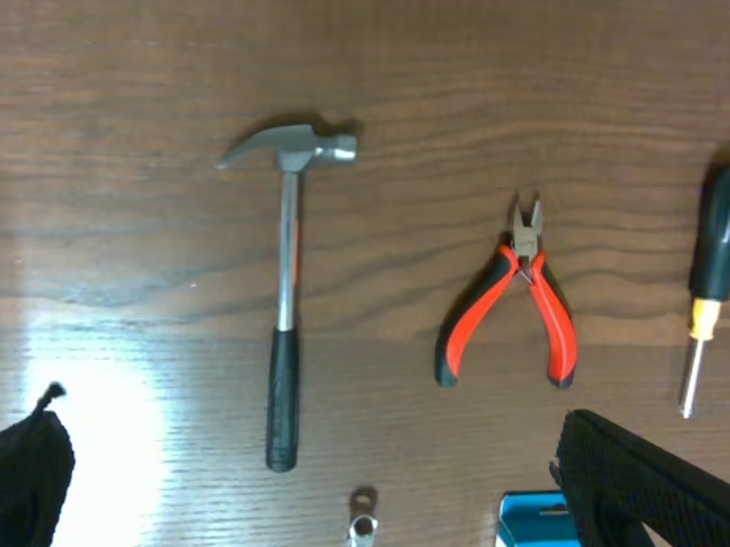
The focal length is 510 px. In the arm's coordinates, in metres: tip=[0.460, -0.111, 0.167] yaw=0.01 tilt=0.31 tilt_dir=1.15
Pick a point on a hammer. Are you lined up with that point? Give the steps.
Hammer: at (286, 302)
Spot straight below the gripper: (267, 283)
Offset right in the picture ≈ 0.009 m
Offset up in the picture ≈ -0.010 m
Picture right, in the arm's axes = (cos(yaw), sin(yaw)) = (cos(0.01), sin(0.01)) = (1.000, 0.010)
Picture up, in the arm's axes = (-sin(yaw), cos(yaw)) = (-0.010, 1.000)
Move = offset right × picture right + offset up × picture up = 0.009 × (1.000, 0.010) + (-0.010) × (-0.010, 1.000) = (0.009, -0.010) m
Goal = tip + move = (0.460, -0.111) + (0.009, -0.010) = (0.469, -0.121) m
Distance to move = √(0.009² + (-0.010)²) = 0.013 m
Lined up (within 0.02 m)? 0.013 < 0.02, so yes
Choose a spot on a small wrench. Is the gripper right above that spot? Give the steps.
Small wrench: at (360, 527)
Spot straight below the gripper: (267, 283)
Offset right in the picture ≈ 0.054 m
Offset up in the picture ≈ -0.149 m
Picture right, in the arm's axes = (cos(yaw), sin(yaw)) = (cos(0.01), sin(0.01)) = (1.000, 0.010)
Picture up, in the arm's axes = (-sin(yaw), cos(yaw)) = (-0.010, 1.000)
Move = offset right × picture right + offset up × picture up = 0.054 × (1.000, 0.010) + (-0.149) × (-0.010, 1.000) = (0.055, -0.148) m
Goal = tip + move = (0.460, -0.111) + (0.055, -0.148) = (0.515, -0.259) m
Distance to move = √(0.055² + (-0.148)²) = 0.158 m
Lined up (within 0.02 m)? 0.158 ≥ 0.02, so no
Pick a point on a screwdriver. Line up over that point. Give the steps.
Screwdriver: at (715, 269)
Spot straight below the gripper: (267, 283)
Offset right in the picture ≈ 0.245 m
Offset up in the picture ≈ 0.007 m
Picture right, in the arm's axes = (cos(yaw), sin(yaw)) = (cos(0.01), sin(0.01)) = (1.000, 0.010)
Picture up, in the arm's axes = (-sin(yaw), cos(yaw)) = (-0.010, 1.000)
Move = offset right × picture right + offset up × picture up = 0.245 × (1.000, 0.010) + 0.007 × (-0.010, 1.000) = (0.245, 0.009) m
Goal = tip + move = (0.460, -0.111) + (0.245, 0.009) = (0.705, -0.102) m
Distance to move = √(0.245² + 0.009²) = 0.245 m
Lined up already (within 0.02 m)? 0.245 ≥ 0.02, so no
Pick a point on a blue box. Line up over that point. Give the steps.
Blue box: at (534, 525)
Spot straight below the gripper: (267, 283)
Offset right in the picture ≈ 0.158 m
Offset up in the picture ≈ -0.150 m
Picture right, in the arm's axes = (cos(yaw), sin(yaw)) = (cos(0.01), sin(0.01)) = (1.000, 0.010)
Picture up, in the arm's axes = (-sin(yaw), cos(yaw)) = (-0.010, 1.000)
Move = offset right × picture right + offset up × picture up = 0.158 × (1.000, 0.010) + (-0.150) × (-0.010, 1.000) = (0.160, -0.148) m
Goal = tip + move = (0.460, -0.111) + (0.160, -0.148) = (0.620, -0.259) m
Distance to move = √(0.160² + (-0.148)²) = 0.218 m
Lined up already (within 0.02 m)? 0.218 ≥ 0.02, so no
